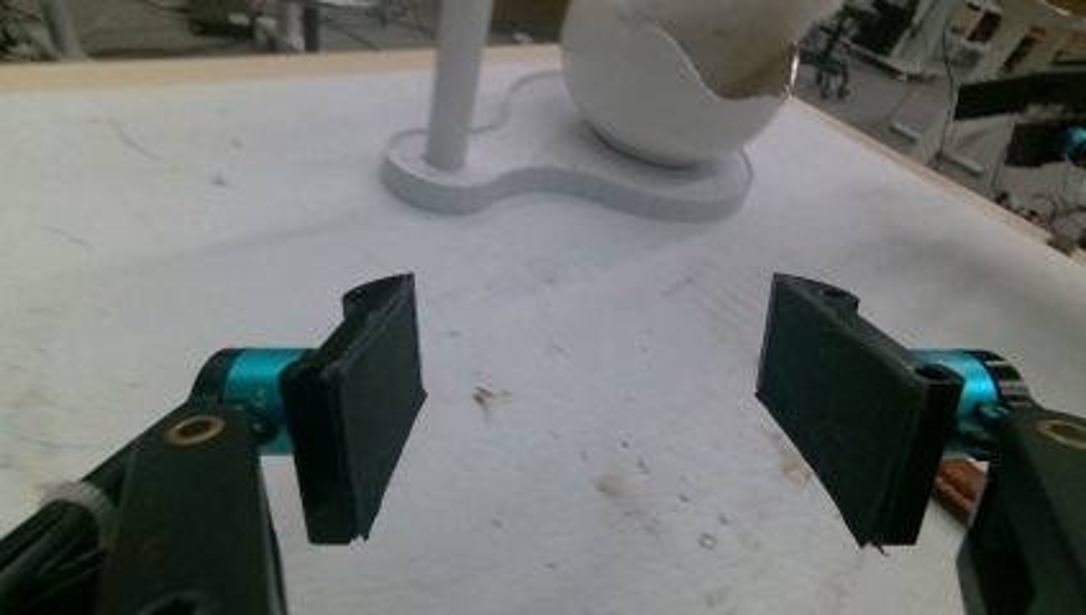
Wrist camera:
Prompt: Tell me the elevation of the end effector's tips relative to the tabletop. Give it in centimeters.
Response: 7.4

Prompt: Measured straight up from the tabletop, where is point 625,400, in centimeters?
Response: 0.0

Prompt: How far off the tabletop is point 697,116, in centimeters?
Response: 5.7

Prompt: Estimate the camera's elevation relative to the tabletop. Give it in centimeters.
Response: 15.0

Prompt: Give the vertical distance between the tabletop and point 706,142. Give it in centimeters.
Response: 4.3

